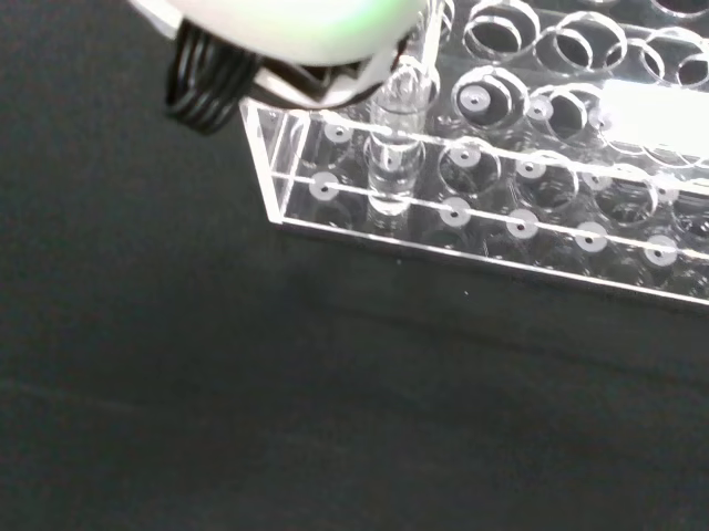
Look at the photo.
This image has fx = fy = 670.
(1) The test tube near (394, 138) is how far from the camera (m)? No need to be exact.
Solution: About 0.19 metres
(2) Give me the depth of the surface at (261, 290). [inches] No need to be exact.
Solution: About 9 inches
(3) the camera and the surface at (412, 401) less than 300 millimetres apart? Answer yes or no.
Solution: Yes
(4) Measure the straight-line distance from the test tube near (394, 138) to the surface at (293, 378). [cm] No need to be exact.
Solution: About 9 centimetres
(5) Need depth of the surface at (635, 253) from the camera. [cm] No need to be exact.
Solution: About 24 centimetres
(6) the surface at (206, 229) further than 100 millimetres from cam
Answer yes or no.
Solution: Yes
